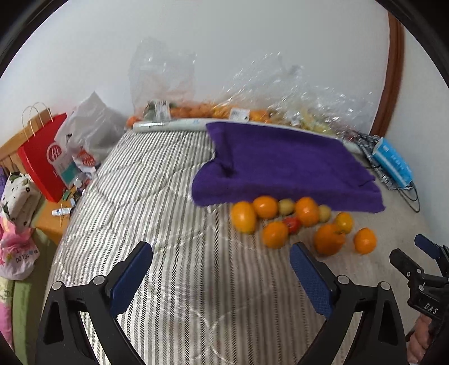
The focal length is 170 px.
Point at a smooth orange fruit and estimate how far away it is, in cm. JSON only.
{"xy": [244, 218], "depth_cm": 20.8}
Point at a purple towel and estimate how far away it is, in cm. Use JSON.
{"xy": [256, 161], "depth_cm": 32.1}
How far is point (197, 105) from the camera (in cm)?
45.4
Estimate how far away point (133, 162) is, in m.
0.32
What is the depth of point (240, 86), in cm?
41.5
